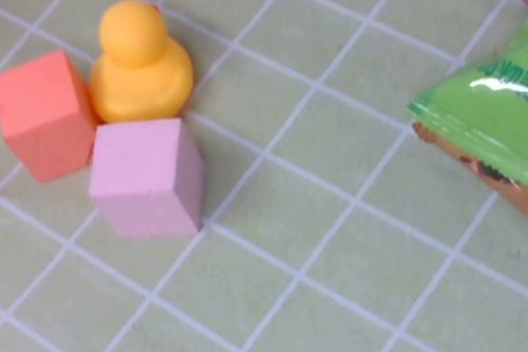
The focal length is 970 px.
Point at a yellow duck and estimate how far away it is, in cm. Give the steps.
Pixel: (143, 76)
Opposite edges: (98, 61), (190, 61)
Size in the image = 190 - 98 = 92 px
Real size ≈ 3.9 cm
Distance from the camera = focal length * real size / size in the image = 970 * 3.9 / 92 = 41.1 cm
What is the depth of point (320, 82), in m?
0.434
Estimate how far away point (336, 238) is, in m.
0.400
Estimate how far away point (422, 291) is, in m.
0.383
